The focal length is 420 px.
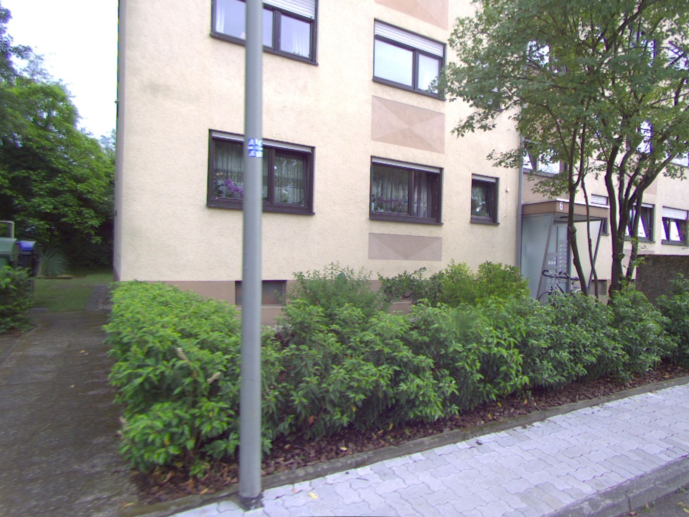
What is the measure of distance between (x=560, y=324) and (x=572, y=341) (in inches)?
7.6

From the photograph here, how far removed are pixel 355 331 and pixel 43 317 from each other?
6301 millimetres

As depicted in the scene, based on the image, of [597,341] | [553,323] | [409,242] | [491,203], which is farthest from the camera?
[491,203]

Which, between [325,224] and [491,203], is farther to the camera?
[491,203]

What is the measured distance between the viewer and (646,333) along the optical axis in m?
4.80

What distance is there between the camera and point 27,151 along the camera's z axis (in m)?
23.1

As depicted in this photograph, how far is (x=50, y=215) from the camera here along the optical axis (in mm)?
23838

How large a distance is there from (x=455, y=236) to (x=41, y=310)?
29.7 ft

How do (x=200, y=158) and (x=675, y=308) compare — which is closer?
(x=675, y=308)

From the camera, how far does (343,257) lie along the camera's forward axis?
27.8 ft

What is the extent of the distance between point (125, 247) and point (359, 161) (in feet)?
14.9

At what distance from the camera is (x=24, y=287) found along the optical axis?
7010 millimetres

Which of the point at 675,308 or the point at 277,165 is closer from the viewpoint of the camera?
the point at 675,308

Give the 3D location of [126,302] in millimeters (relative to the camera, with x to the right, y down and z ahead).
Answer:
(-1815, 351, 3562)

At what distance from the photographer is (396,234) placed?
9072mm

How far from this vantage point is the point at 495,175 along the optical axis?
34.6 feet

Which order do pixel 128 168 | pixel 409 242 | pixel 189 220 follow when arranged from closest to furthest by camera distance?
pixel 128 168 → pixel 189 220 → pixel 409 242

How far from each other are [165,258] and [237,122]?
5.11 m

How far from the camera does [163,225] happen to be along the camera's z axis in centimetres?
682

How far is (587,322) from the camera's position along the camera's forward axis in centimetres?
456

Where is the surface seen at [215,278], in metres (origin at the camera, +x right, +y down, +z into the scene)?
(-2.19, 0.34, 7.25)

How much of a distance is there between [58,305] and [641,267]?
1159cm

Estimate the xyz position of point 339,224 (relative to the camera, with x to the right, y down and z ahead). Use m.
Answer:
(-0.10, -0.65, 8.39)
